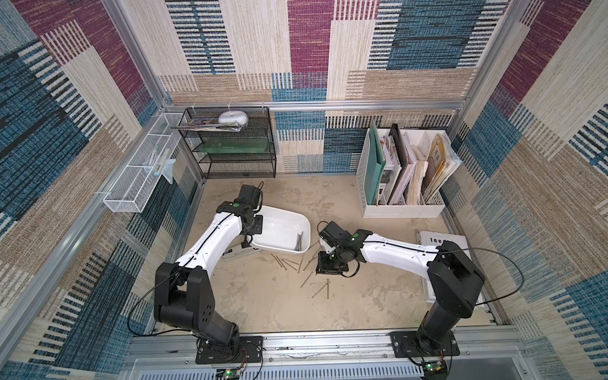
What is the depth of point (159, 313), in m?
0.45
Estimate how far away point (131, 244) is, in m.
0.78
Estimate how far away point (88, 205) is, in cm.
61.7
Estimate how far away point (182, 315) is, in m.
0.45
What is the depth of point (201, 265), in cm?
46.1
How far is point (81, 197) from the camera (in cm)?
60.6
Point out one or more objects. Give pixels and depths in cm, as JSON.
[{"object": "white desktop file organizer", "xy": [396, 169], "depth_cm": 89.4}, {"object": "steel nail lower pair", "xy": [328, 281], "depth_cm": 88.6}, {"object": "steel nail", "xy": [310, 275], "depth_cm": 90.4}, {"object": "steel nail", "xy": [272, 254], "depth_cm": 95.0}, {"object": "green folder in organizer", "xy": [375, 164], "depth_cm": 83.3}]
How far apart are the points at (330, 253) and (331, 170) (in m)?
0.59
